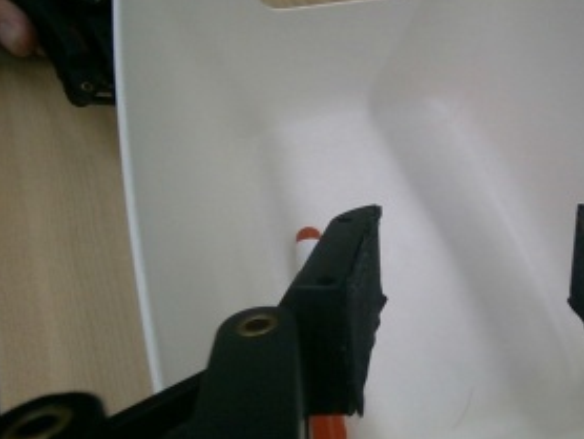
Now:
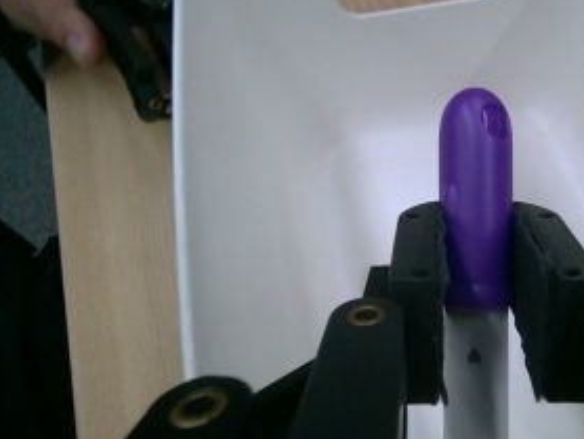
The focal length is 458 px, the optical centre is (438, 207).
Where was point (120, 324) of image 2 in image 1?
[45, 298]
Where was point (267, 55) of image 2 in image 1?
[194, 40]
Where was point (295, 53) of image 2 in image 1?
[220, 41]
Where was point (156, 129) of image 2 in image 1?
[85, 115]
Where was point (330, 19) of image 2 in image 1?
[251, 12]
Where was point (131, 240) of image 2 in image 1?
[57, 221]
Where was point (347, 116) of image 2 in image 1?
[270, 105]
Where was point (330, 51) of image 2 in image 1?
[252, 41]
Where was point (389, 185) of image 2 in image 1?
[311, 166]
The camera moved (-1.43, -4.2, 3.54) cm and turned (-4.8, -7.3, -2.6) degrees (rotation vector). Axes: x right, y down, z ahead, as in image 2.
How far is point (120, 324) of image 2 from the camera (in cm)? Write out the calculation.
Match in image 1: (45, 298)
Lens distortion: small
Without the rotation = (45, 298) rotated by (4.8, 7.3, 2.6) degrees = (138, 237)
Parallax in y = 237 - 324 = -87 px
Pixels from centre = 237 - 207 = 30 px
Depth = (focal length · move down - pixels from centre · move ahead) / parallax = (458 · (-4.2) - 30 · 3.54) / (-87) = (-1923.6 - 106.2) / (-87) = -2029.8 / (-87) = 23.3 cm
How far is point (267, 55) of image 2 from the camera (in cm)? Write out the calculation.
Match in image 1: (194, 40)
Lens distortion: small
Without the rotation = (194, 40) rotated by (4.8, 7.3, 2.6) degrees = (266, -4)
Parallax in y = -4 - 55 = -59 px
Pixels from centre = -4 - 207 = -211 px
Depth = (focal length · move down - pixels from centre · move ahead) / parallax = (458 · (-4.2) - (-211) · 3.54) / (-59) = (-1923.6 - (-746.94)) / (-59) = -1176.66 / (-59) = 19.9 cm
